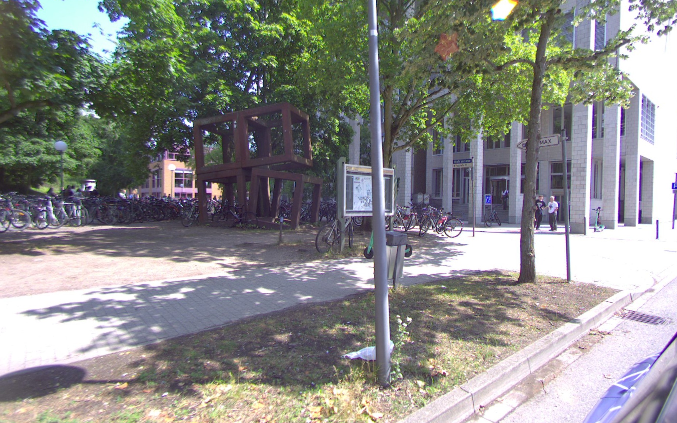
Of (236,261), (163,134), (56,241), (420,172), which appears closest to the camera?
(236,261)

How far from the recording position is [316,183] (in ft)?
50.4

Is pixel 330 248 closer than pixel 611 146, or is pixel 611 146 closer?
pixel 330 248

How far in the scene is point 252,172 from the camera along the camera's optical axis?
558 inches

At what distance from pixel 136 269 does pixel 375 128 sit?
18.4ft

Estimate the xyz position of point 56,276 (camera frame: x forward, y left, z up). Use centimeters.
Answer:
(575, 450, -100)

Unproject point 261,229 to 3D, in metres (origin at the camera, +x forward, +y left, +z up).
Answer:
(13.70, 2.90, -0.66)

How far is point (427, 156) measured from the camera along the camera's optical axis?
1456 inches

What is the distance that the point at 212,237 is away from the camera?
11.3m

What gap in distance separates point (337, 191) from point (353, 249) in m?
1.51

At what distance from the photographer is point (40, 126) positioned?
26900mm

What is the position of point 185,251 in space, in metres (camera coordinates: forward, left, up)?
(8.29, 3.50, -0.89)

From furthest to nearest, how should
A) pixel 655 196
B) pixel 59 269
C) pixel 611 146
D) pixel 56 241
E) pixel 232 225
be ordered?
pixel 655 196 → pixel 611 146 → pixel 232 225 → pixel 56 241 → pixel 59 269

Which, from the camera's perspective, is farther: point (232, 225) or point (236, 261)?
point (232, 225)

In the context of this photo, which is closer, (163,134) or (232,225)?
(232,225)

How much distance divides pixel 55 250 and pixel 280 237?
5.60 meters

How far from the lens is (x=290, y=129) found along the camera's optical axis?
2062 centimetres

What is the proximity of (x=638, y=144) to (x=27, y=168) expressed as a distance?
44.2m

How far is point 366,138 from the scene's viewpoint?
109 ft

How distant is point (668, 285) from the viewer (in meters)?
6.95

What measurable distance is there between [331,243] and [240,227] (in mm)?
5513

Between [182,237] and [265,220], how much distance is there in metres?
3.73

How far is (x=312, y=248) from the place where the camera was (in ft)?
30.5
